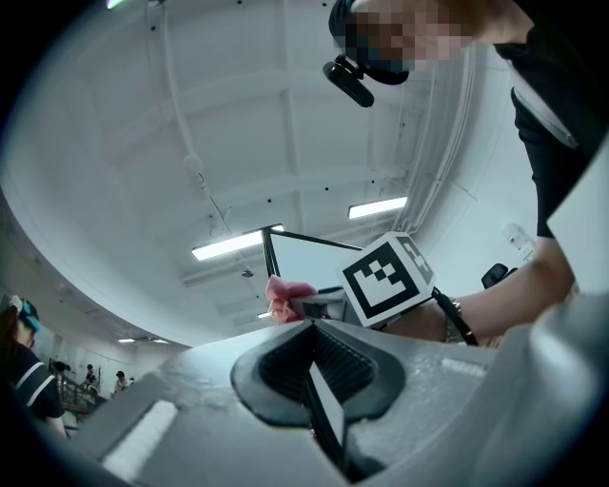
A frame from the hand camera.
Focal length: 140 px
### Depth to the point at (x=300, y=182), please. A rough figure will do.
The depth is 8 feet.

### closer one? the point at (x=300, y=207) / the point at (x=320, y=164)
Looks like the point at (x=320, y=164).

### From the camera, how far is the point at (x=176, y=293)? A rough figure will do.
Roughly 7 feet from the viewpoint.

